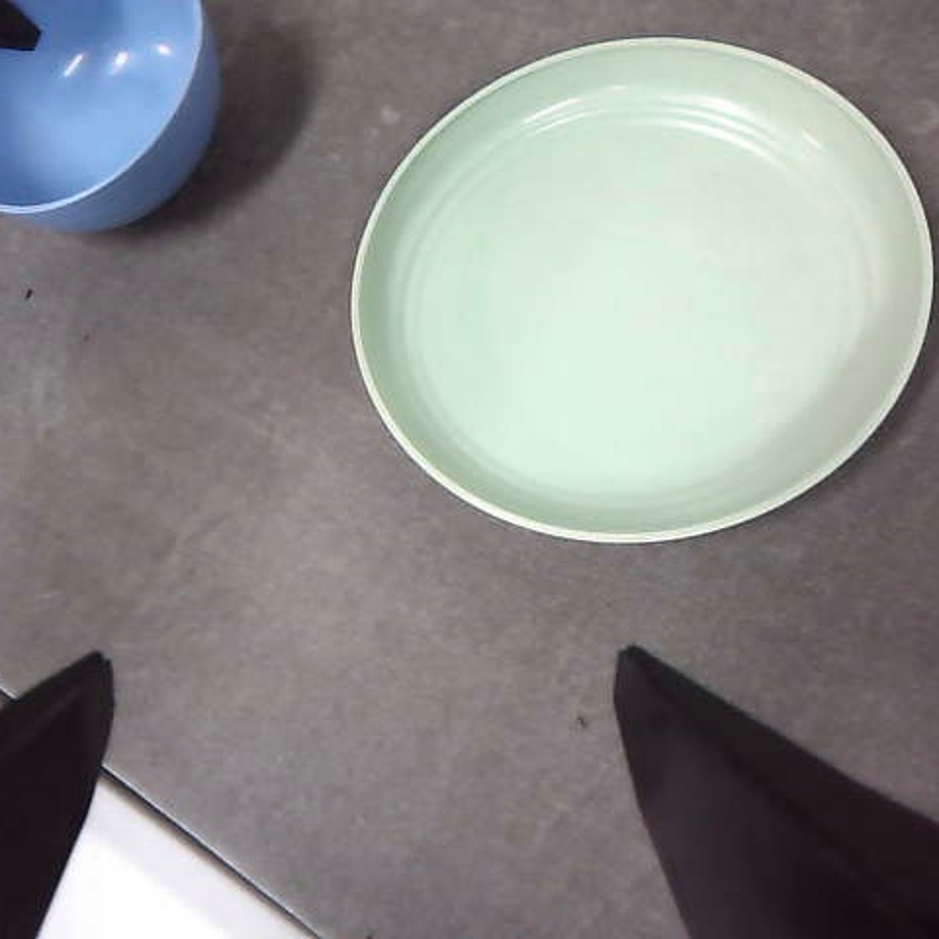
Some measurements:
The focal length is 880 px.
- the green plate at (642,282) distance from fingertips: 26.4 cm
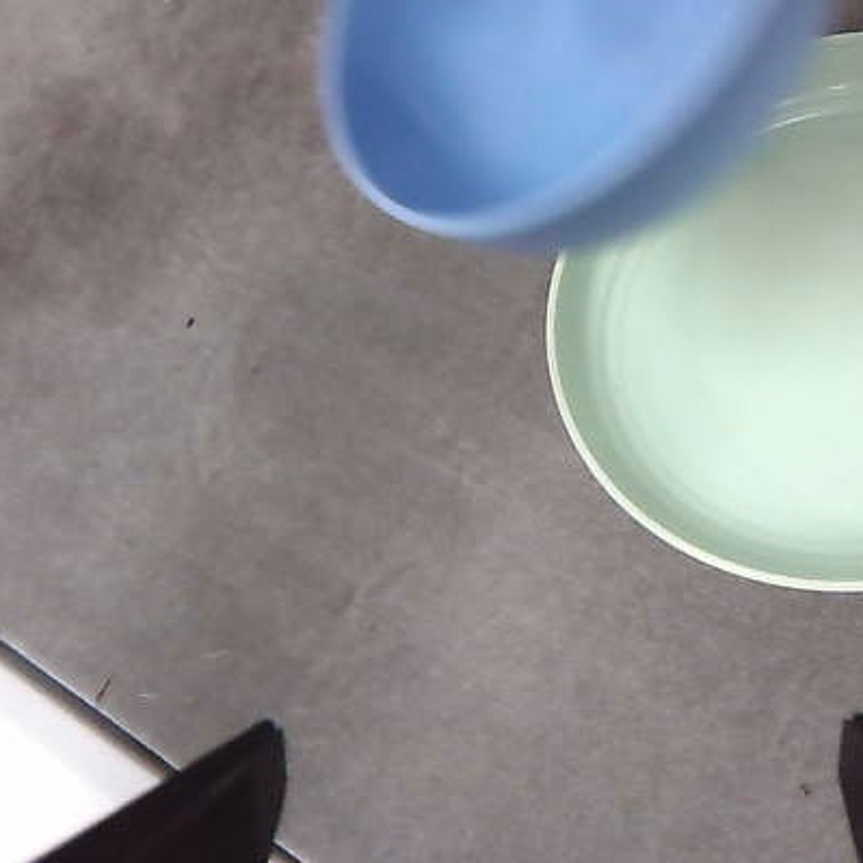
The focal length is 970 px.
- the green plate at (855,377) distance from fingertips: 24.6 cm
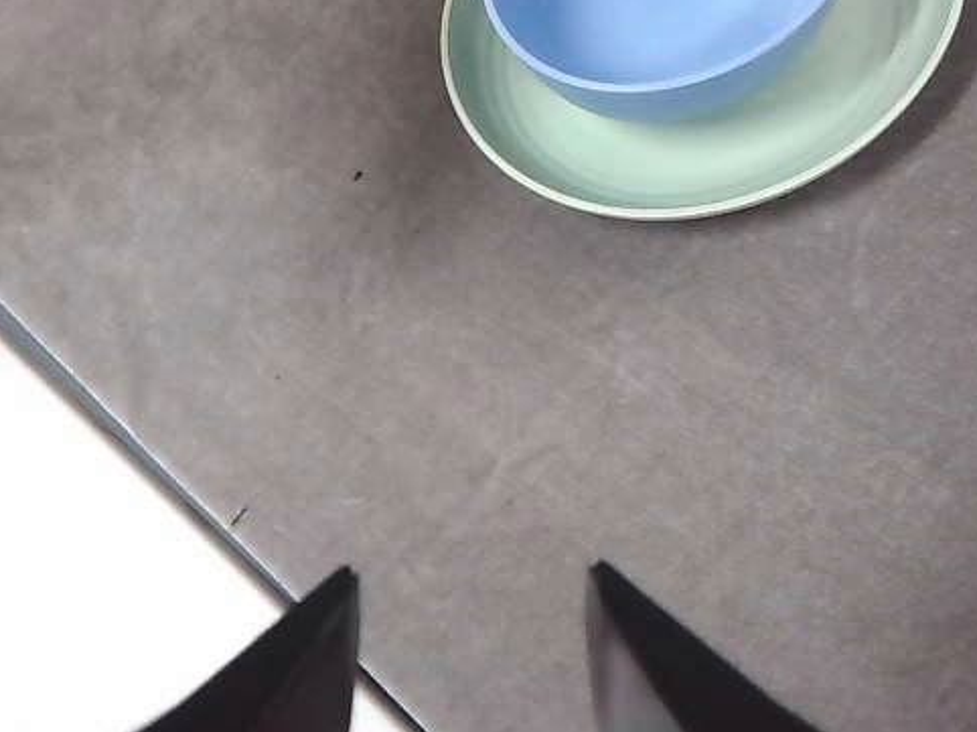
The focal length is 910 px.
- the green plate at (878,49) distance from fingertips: 30.7 cm
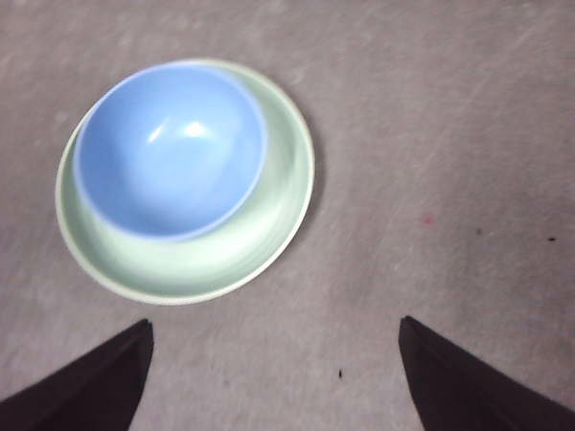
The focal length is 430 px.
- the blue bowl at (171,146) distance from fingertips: 28.4 cm
